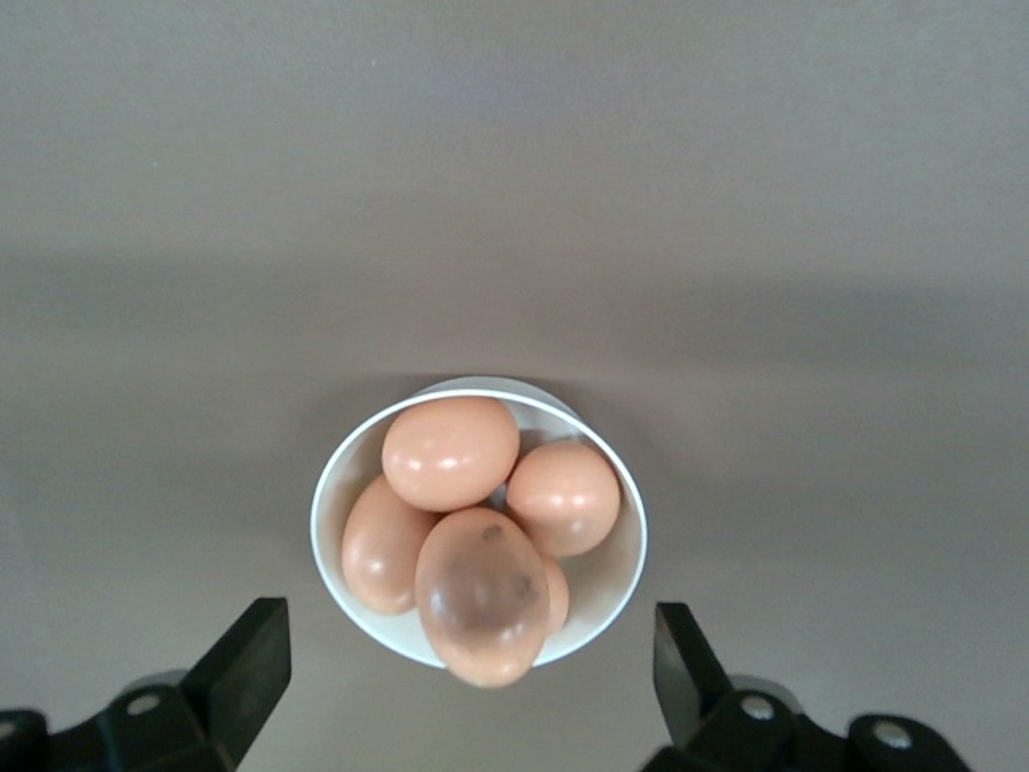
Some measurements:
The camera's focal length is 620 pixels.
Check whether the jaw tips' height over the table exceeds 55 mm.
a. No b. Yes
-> b. Yes
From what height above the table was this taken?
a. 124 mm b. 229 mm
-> b. 229 mm
